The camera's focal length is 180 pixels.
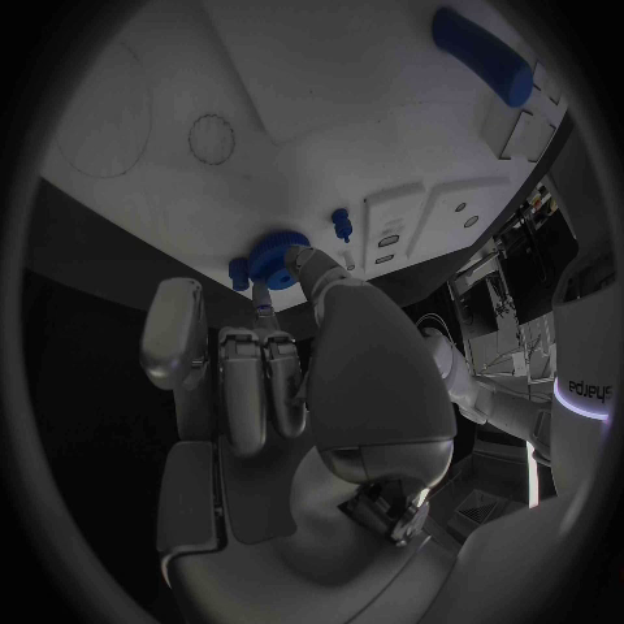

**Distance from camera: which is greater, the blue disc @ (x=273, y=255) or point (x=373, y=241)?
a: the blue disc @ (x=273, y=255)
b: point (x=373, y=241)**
b

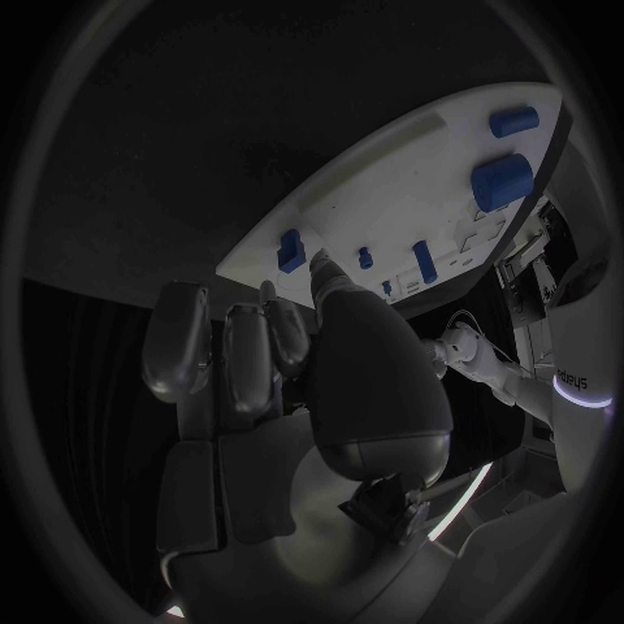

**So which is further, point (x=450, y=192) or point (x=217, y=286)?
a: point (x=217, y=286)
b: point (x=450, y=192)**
a

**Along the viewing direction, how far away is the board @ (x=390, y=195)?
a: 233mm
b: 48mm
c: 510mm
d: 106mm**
d

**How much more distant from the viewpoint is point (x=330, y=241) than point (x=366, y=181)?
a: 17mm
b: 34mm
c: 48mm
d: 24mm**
c

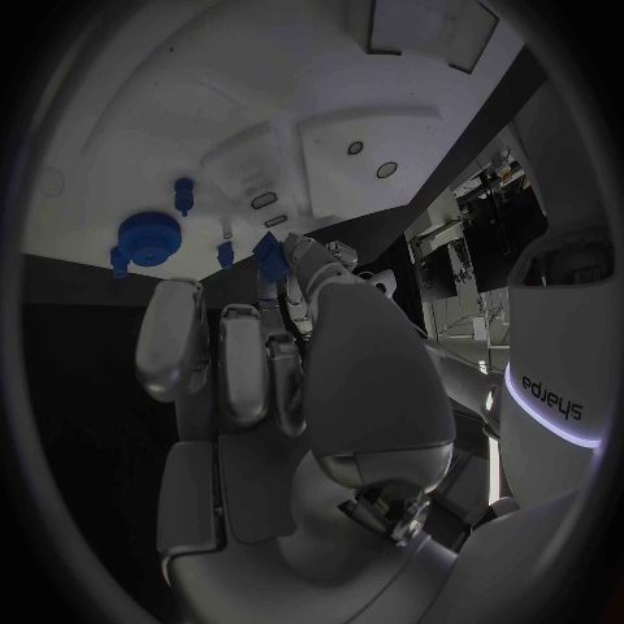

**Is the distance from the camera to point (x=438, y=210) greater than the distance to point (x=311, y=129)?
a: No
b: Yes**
b

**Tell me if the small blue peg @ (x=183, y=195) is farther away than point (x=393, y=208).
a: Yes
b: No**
b

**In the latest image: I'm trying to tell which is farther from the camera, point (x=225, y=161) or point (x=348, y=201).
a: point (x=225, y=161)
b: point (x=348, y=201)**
b

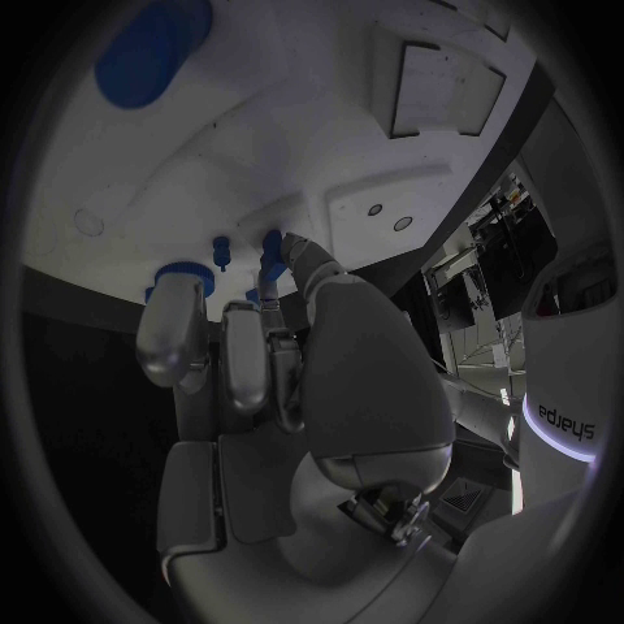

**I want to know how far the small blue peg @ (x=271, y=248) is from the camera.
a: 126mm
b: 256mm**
a

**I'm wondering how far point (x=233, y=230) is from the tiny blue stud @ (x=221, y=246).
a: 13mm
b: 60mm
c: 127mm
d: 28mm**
a

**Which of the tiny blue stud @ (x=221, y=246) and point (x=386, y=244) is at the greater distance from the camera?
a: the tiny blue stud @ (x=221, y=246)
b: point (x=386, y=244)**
b

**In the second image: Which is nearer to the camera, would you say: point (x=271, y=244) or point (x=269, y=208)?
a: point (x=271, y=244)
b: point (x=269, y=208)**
b

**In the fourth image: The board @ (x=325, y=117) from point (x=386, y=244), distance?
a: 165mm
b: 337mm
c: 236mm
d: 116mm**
a

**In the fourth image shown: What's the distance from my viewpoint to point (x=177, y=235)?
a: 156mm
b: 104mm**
b

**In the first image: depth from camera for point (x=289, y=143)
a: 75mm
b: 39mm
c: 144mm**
a

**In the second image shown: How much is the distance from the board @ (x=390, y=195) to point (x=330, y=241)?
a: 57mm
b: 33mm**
a

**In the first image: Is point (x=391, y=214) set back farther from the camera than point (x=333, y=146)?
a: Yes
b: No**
a

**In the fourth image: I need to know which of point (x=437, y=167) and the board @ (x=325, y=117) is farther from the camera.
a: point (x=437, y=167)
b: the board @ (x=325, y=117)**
a

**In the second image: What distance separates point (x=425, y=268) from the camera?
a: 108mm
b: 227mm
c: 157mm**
c

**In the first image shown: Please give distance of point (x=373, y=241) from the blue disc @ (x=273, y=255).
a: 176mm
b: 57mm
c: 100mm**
c

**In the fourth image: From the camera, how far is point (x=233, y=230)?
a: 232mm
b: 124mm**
b

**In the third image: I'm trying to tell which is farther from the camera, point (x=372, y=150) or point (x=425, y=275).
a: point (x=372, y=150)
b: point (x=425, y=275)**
b

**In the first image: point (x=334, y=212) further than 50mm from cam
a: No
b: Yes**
b

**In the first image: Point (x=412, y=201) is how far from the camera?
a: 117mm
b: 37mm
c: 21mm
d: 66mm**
a

